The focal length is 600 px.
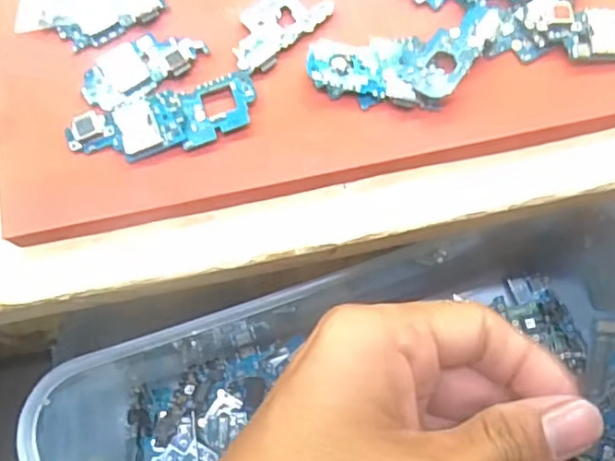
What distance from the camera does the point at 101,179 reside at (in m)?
0.206

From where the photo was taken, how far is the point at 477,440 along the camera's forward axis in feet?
0.532

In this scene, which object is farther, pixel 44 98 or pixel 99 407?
pixel 99 407

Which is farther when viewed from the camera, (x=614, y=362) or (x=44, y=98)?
(x=44, y=98)

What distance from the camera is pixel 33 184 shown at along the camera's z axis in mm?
206

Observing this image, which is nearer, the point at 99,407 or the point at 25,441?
the point at 25,441

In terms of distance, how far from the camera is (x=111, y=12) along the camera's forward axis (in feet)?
0.707

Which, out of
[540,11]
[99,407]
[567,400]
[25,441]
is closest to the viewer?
[567,400]

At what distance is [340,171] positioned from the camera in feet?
0.663

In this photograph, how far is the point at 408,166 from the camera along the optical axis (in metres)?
0.202

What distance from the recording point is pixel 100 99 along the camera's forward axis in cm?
20.8

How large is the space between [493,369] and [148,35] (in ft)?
0.536

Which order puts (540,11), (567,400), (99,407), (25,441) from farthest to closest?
1. (99,407)
2. (25,441)
3. (540,11)
4. (567,400)

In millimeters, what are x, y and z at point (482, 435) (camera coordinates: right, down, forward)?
(49, 57, 164)

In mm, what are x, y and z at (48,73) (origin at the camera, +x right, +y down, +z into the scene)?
(-90, -55, 214)

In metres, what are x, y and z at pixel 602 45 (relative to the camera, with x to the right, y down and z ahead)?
(0.100, -0.062, 0.201)

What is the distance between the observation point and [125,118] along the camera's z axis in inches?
8.01

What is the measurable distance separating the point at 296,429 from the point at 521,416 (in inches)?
2.64

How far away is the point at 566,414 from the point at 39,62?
0.208 metres

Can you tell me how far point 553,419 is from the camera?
171 mm

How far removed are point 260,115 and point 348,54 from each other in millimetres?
36

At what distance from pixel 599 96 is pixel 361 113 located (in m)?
0.081

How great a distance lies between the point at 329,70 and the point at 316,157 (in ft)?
0.096
